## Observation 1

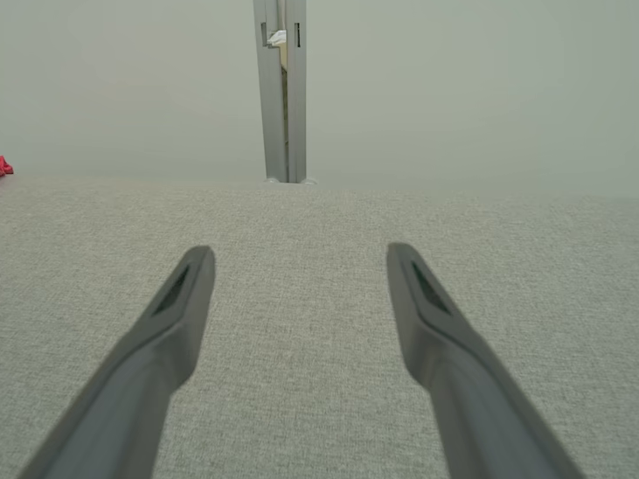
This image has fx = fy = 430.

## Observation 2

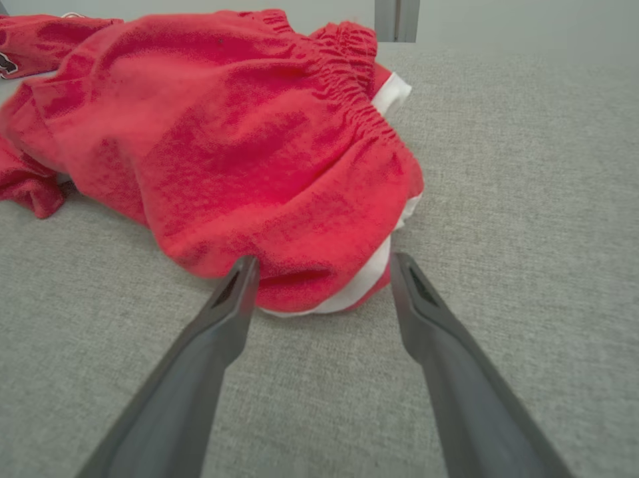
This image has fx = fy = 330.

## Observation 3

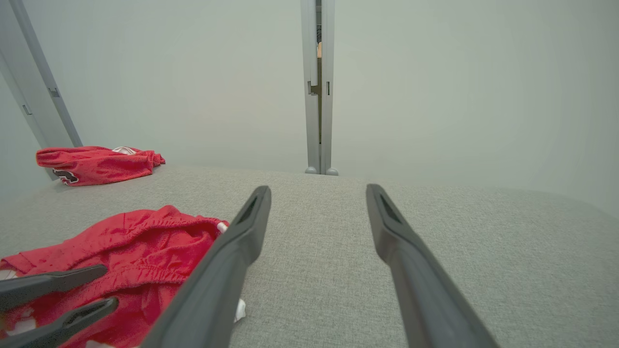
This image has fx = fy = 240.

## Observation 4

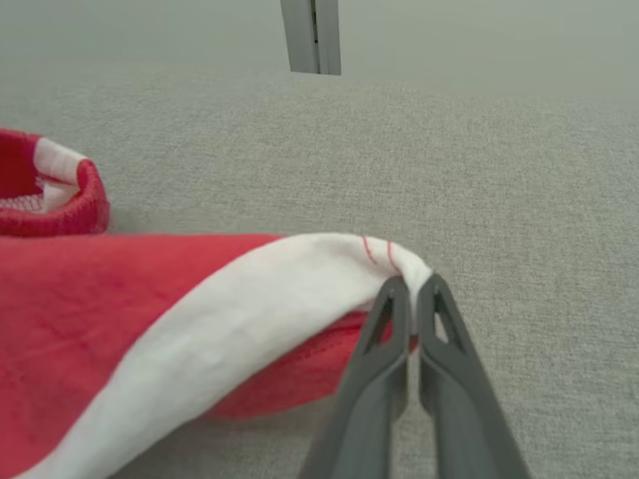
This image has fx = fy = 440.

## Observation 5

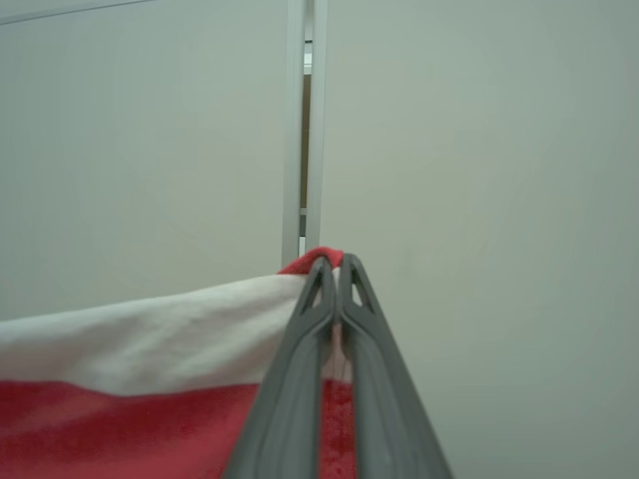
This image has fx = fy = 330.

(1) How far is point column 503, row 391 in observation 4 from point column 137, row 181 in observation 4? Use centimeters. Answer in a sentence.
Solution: The actual distance between point column 503, row 391 in observation 4 and point column 137, row 181 in observation 4 is close to 19.2 cm.
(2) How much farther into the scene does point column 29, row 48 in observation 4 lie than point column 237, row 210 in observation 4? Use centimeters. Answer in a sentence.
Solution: From the camera, point column 29, row 48 in observation 4 is more distant than point column 237, row 210 in observation 4 by 53.2 cm.
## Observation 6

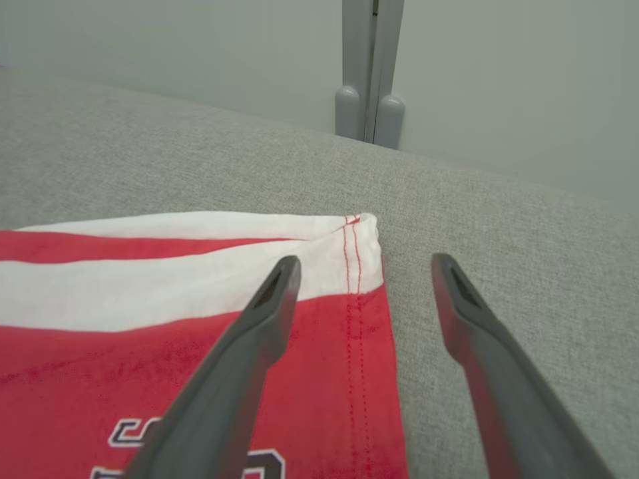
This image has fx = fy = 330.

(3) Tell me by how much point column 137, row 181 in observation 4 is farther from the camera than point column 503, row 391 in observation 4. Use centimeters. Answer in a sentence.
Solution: Relative to point column 503, row 391 in observation 4, point column 137, row 181 in observation 4 is further back by 9.7 cm.
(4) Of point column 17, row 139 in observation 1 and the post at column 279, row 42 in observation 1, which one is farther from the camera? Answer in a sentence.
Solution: Of the post at column 279, row 42 in observation 1 and point column 17, row 139 in observation 1, the camera is farther from point column 17, row 139 in observation 1.
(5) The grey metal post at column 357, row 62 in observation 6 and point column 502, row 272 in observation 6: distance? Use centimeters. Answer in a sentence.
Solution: From the grey metal post at column 357, row 62 in observation 6 to point column 502, row 272 in observation 6 it is 38.3 cm.
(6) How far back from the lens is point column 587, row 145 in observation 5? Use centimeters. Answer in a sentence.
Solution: Seen from the camera, point column 587, row 145 in observation 5 lies at a depth of 59.9 cm.
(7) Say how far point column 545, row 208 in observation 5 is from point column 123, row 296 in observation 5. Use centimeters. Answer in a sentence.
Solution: distance from point column 545, row 208 in observation 5 to point column 123, row 296 in observation 5 is roughly 94.9 cm
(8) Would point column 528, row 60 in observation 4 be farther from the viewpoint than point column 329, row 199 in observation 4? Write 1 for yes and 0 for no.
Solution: 1
